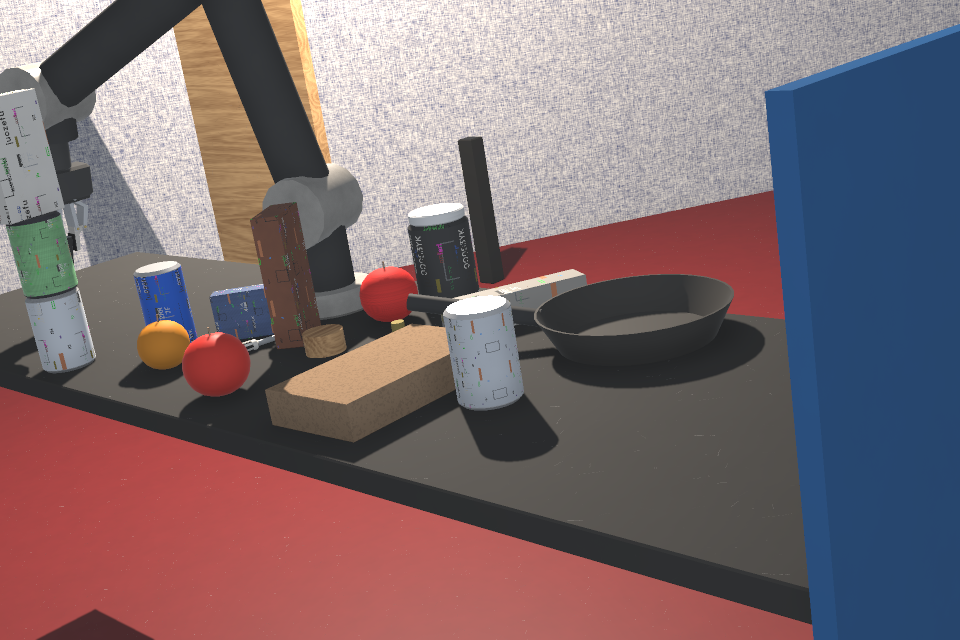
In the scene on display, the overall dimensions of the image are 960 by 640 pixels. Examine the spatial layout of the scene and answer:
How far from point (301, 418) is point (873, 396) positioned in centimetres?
68.0

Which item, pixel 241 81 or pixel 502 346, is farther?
pixel 241 81

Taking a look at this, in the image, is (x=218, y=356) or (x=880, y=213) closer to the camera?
(x=880, y=213)

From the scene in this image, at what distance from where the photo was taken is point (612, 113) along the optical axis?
4926mm

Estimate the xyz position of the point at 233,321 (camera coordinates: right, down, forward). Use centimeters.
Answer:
(-35.0, 0.2, 176.7)

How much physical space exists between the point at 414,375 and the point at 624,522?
1.311ft

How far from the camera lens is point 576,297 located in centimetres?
158.7

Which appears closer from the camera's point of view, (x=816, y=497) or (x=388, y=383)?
(x=816, y=497)

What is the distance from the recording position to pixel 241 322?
1.768m

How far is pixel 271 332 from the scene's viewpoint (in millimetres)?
1773

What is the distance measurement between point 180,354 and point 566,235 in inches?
133.58

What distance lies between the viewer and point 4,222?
1688mm

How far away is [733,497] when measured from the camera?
1058 mm

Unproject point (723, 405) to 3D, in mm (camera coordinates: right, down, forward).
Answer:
(246, 86, 1259)

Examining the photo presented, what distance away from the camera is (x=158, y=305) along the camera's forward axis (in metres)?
1.731

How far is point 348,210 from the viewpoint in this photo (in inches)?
71.68

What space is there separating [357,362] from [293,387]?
88 mm

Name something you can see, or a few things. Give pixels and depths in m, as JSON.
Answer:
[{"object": "pan", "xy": [622, 316], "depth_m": 1.586}, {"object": "can", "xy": [164, 295], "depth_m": 1.729}]
